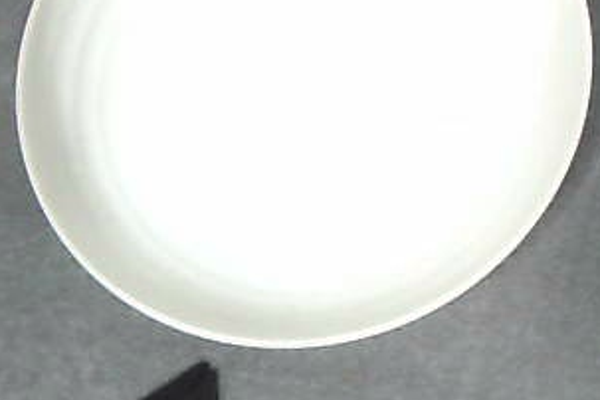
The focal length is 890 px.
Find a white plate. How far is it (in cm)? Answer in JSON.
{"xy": [307, 50], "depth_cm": 33.5}
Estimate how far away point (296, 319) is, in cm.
29.3
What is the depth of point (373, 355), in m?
0.305
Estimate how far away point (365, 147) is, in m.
0.320
